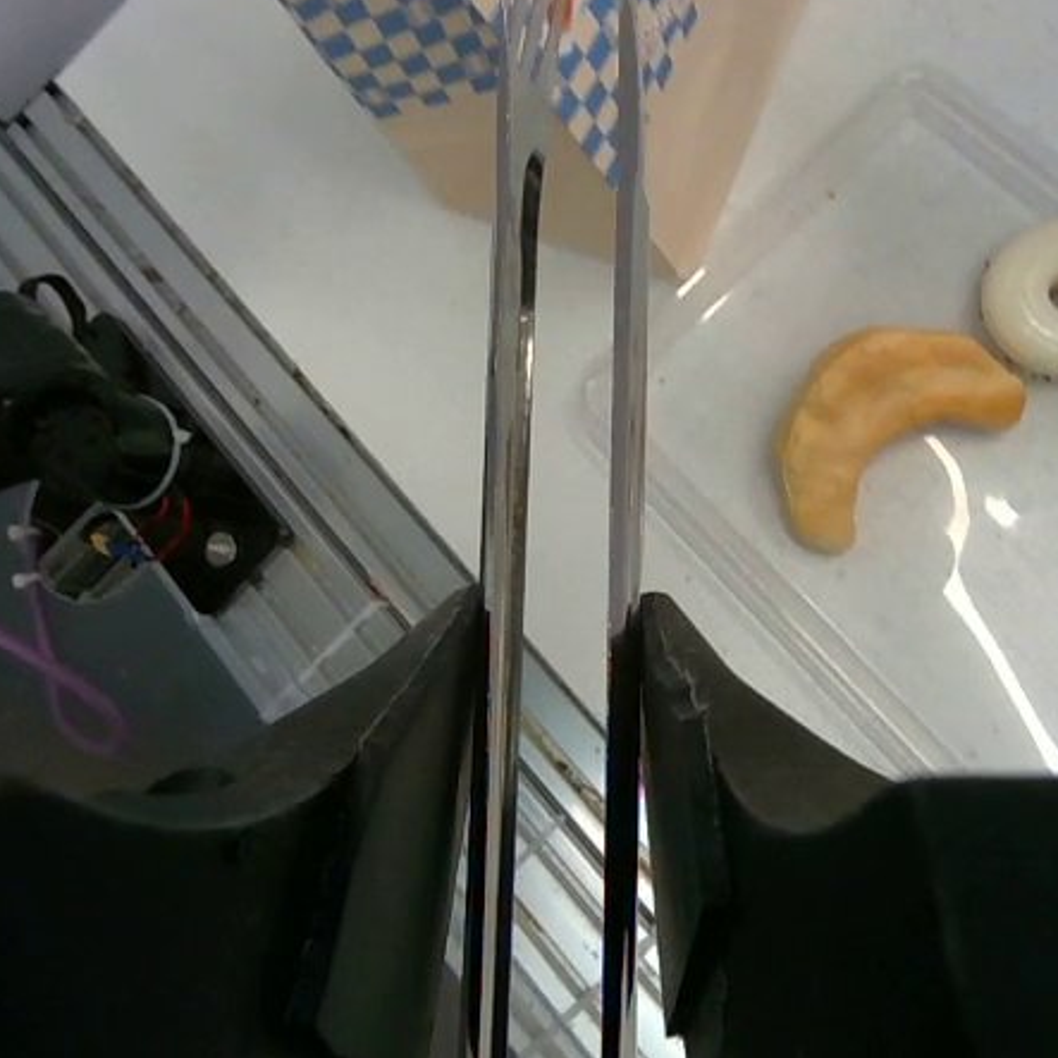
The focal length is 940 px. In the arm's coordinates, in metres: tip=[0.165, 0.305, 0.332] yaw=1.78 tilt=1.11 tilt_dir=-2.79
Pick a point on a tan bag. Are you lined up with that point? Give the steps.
Tan bag: at (395, 1)
Going straight down, the gripper lands at: (764, 674)
Offset right in the picture ≈ -0.115 m
Offset up in the picture ≈ 0.250 m
Picture right, in the arm's axes = (cos(yaw), sin(yaw)) = (cos(1.78), sin(1.78)) = (-0.208, 0.978)
Picture up, in the arm's axes = (-sin(yaw), cos(yaw)) = (-0.978, -0.208)
Move = offset right × picture right + offset up × picture up = -0.115 × (-0.208, 0.978) + 0.250 × (-0.978, -0.208) = (-0.221, -0.164) m
Goal = tip + move = (0.165, 0.305) + (-0.221, -0.164) = (-0.056, 0.141) m
Distance to move = √((-0.221)² + (-0.164)²) = 0.275 m
Lined up (within 0.02 m)? 0.275 ≥ 0.02, so no
